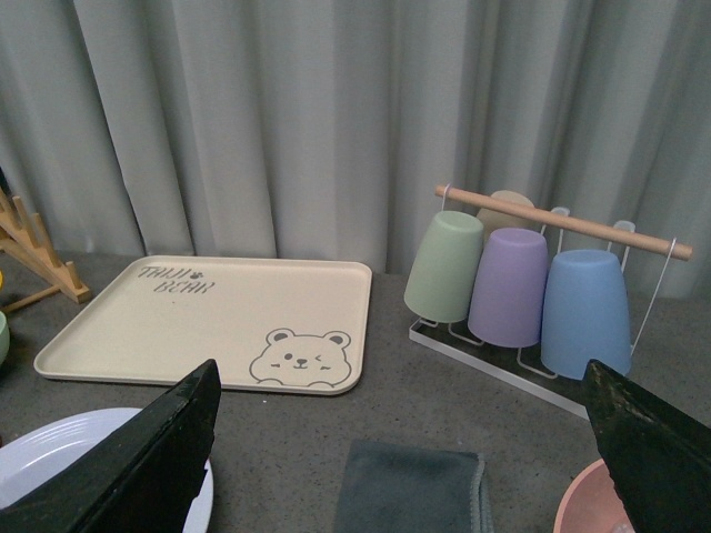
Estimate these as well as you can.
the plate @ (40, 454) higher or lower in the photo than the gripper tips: Lower.
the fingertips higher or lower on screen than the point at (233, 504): Higher.
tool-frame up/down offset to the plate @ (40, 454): Down: 267 mm.
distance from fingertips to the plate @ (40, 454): 432 mm.
